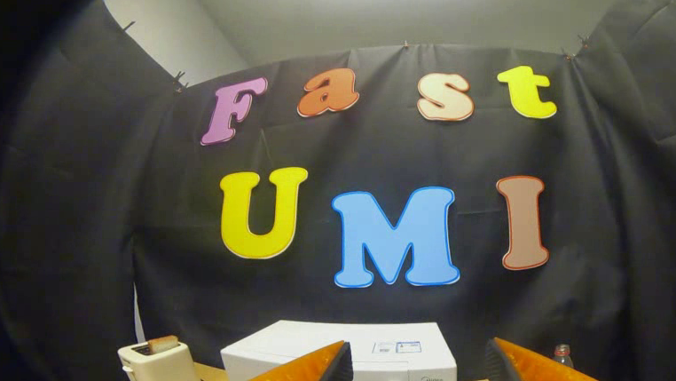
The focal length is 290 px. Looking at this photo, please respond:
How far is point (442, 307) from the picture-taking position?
67.1 cm

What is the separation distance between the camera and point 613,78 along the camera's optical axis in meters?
0.539

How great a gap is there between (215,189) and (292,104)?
43.0 cm

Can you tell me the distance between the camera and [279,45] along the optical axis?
2114 mm

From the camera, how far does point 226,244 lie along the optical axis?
0.885m

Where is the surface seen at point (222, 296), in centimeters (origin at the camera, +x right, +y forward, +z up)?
(-39.7, 83.3, -36.0)

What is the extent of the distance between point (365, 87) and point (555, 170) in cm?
68.3

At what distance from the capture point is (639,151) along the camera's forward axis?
454 millimetres

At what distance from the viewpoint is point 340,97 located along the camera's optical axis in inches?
38.03

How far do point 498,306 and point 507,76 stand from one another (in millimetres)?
859

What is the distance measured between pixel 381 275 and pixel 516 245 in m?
0.384

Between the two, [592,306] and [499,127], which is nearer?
[592,306]

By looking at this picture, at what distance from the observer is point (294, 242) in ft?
2.748

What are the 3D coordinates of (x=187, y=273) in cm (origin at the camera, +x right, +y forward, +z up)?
(-54.6, 88.0, -29.4)

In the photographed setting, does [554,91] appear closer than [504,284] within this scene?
No

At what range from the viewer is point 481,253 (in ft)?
2.229

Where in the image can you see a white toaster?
(156, 367)

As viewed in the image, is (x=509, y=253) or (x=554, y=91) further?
(x=554, y=91)
